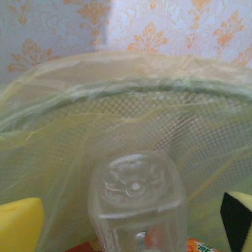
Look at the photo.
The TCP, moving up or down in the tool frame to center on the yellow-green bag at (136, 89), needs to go 0.040 metres up.
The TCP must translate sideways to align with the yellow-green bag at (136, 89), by 0.003 metres right.
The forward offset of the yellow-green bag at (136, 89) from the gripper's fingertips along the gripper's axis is 0.046 metres.
